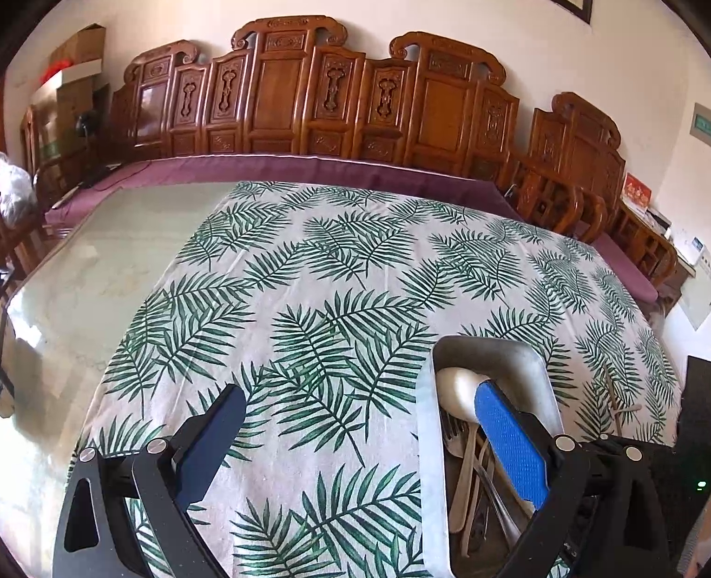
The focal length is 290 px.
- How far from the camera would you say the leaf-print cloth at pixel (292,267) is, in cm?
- 37.0 cm.
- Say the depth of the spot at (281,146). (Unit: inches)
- 43.4 in.
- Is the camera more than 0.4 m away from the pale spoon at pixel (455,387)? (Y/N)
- N.
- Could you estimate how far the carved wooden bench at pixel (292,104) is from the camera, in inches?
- 39.9 in.
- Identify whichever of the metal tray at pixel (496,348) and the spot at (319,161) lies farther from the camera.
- The spot at (319,161).
